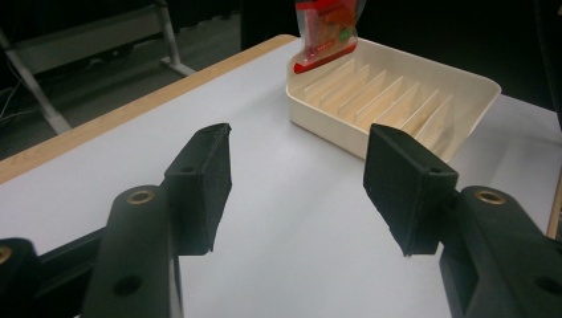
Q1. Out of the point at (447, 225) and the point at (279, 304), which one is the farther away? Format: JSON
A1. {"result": "point at (279, 304)"}

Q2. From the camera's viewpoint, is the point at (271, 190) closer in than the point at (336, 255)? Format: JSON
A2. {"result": false}

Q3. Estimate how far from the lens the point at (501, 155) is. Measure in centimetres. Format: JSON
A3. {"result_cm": 38.6}

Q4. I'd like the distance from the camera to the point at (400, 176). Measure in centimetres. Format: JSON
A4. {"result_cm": 8.7}

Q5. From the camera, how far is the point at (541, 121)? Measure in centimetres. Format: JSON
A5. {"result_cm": 44.4}

